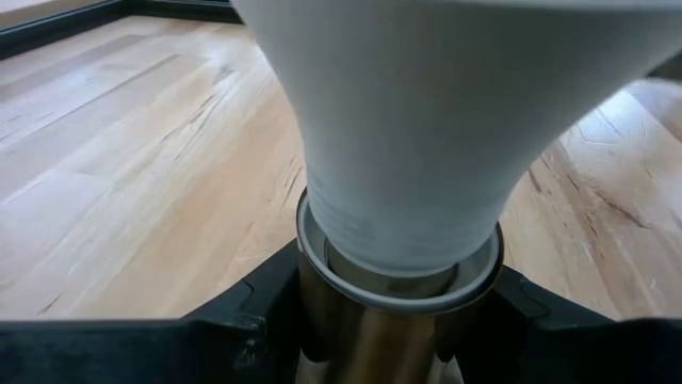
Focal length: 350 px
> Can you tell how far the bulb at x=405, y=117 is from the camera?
It's roughly 0.044 meters from the lens.
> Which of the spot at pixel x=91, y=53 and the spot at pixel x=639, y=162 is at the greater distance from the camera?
The spot at pixel x=91, y=53, I'd say.
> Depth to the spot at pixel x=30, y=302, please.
0.137 meters from the camera.
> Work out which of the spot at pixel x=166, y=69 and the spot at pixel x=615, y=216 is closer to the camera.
The spot at pixel x=615, y=216, by the look of it.
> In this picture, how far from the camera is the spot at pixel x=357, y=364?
The spot at pixel x=357, y=364 sits about 0.073 meters away.
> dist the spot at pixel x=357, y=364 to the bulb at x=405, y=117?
Best guess: 0.054 meters.
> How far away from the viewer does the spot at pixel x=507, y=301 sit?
I'd say 0.067 meters.
